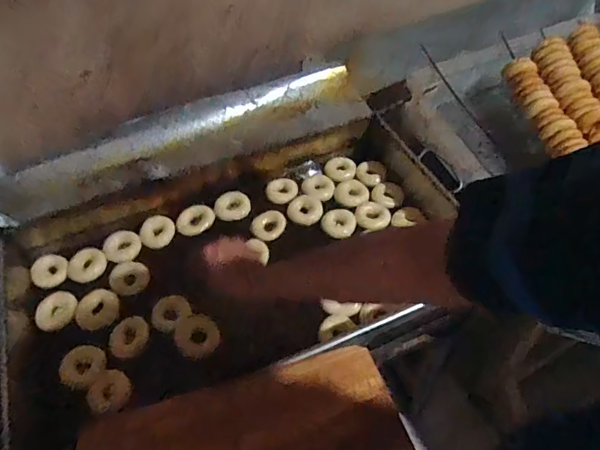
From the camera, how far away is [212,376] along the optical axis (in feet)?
2.63

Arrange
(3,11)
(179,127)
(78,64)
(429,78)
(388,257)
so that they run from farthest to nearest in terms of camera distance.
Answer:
(429,78) > (179,127) > (78,64) > (3,11) > (388,257)

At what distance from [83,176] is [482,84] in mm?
1002

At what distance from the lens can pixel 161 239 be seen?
3.207ft

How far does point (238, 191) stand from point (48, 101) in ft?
1.40

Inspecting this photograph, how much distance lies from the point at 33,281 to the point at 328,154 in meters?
0.70

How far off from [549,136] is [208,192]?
787 millimetres

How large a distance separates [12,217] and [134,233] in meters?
0.23

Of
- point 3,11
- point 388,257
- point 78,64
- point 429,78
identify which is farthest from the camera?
point 429,78

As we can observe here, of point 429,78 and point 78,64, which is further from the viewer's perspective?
point 429,78

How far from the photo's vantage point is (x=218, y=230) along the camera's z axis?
1.02m

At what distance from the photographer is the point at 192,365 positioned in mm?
803

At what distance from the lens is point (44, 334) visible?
0.83 m

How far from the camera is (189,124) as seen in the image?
100.0cm

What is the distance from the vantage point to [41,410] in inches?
29.85

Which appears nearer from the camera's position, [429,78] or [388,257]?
[388,257]

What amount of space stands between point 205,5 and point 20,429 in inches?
32.26

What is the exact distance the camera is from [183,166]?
100.4cm

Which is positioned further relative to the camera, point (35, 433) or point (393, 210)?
point (393, 210)

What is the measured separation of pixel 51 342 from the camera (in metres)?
0.83

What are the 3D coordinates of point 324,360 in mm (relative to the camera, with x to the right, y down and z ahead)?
(36, 199, 675)

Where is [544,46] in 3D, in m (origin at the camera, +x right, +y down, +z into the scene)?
(0.638, -0.469, 1.194)

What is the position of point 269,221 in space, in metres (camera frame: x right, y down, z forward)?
(-0.068, -0.008, 1.003)
